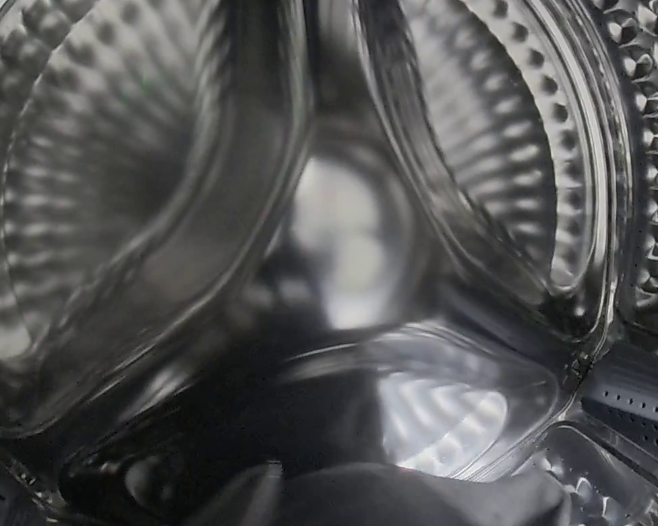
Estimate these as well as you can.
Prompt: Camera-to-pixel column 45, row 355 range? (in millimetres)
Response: 146 mm

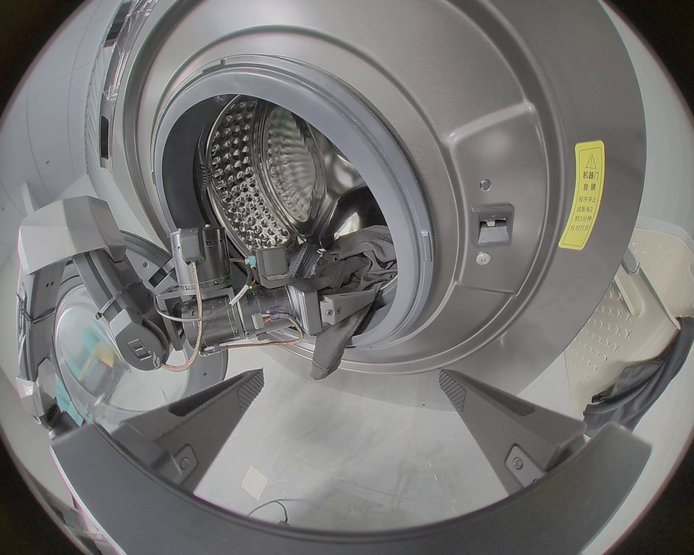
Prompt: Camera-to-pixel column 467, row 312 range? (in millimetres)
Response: 129 mm

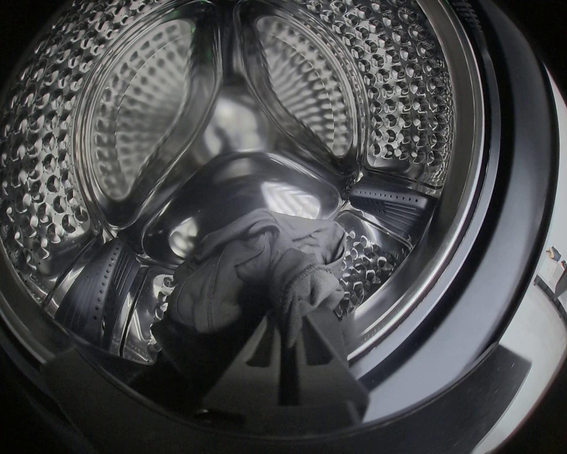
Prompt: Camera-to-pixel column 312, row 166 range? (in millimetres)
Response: 250 mm

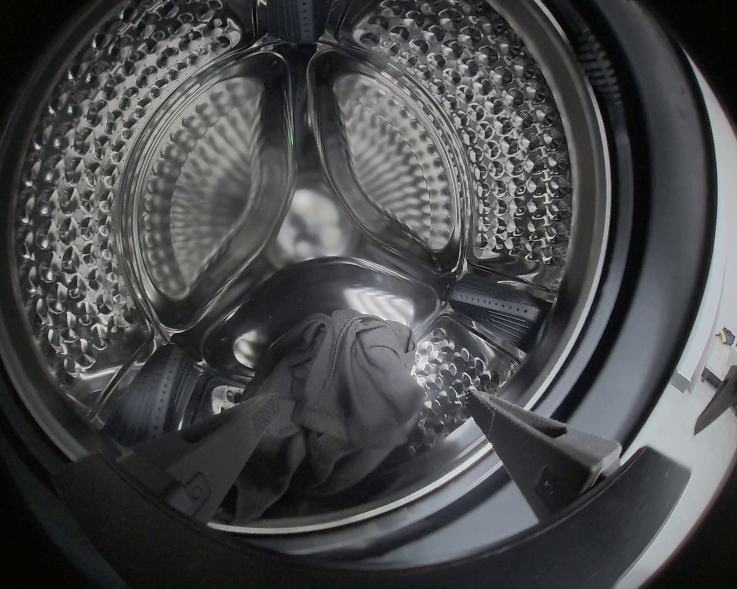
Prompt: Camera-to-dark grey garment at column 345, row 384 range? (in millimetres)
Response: 144 mm

